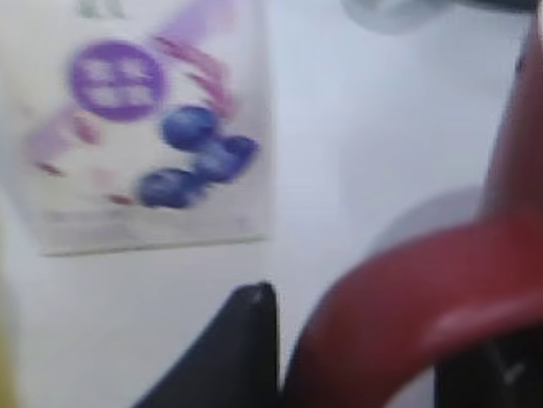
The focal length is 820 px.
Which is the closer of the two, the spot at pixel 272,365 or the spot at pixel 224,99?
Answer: spot at pixel 272,365
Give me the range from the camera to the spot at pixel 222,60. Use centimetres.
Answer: 16.0
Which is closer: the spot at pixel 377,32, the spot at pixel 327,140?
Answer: spot at pixel 327,140
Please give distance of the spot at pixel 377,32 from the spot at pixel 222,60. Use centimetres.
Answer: 11.3
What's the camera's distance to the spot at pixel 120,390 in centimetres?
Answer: 16.6
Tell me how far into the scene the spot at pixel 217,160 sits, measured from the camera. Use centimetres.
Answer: 17.5
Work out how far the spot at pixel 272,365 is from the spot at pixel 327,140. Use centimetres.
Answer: 12.1
